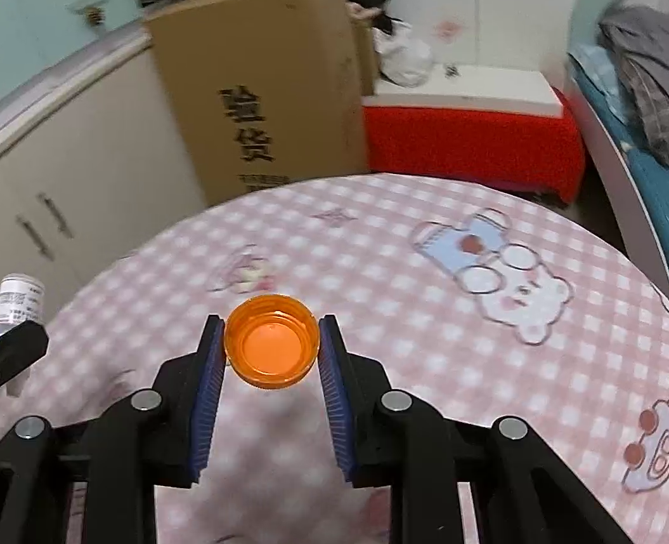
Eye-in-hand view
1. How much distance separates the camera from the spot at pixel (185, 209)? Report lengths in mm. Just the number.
1099
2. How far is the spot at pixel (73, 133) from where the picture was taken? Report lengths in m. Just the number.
0.660
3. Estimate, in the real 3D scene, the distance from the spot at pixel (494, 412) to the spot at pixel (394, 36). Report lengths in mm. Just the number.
1256
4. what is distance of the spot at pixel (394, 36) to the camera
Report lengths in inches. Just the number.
44.3
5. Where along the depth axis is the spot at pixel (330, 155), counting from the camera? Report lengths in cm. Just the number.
95.7
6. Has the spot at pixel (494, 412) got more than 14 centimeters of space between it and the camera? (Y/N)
Y
